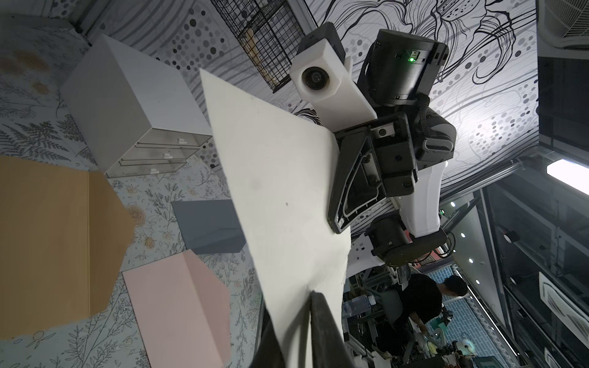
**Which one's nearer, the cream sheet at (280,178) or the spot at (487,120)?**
cream sheet at (280,178)

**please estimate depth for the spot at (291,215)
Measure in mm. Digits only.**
93

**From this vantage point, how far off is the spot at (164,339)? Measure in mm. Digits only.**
340

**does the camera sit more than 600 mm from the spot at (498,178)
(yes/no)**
Yes

